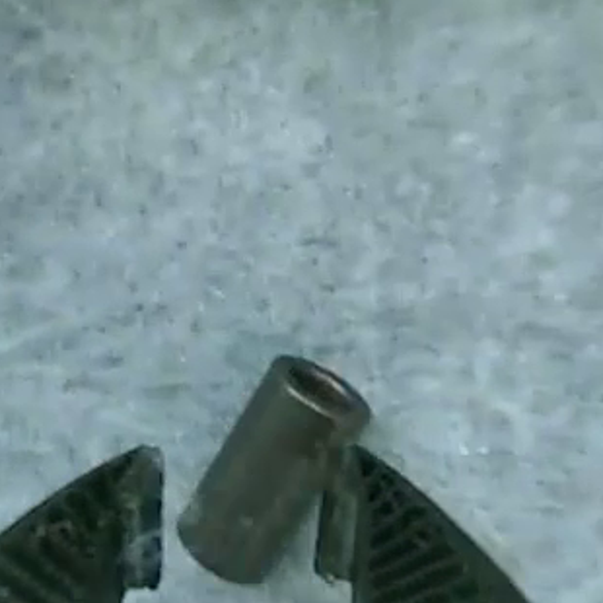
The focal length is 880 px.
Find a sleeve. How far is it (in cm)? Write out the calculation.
Pixel: (273, 465)
Opposite edges: (212, 570), (331, 374)
Apparent span = √((331 - 212)² + (570 - 374)²) = 229 px
True span ≈ 3.7 cm
Distance = focal length × true span / apparent span = 880 × 3.7 / 229 = 14.2 cm
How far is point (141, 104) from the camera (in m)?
0.150
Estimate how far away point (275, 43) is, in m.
0.140
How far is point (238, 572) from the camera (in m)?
0.141
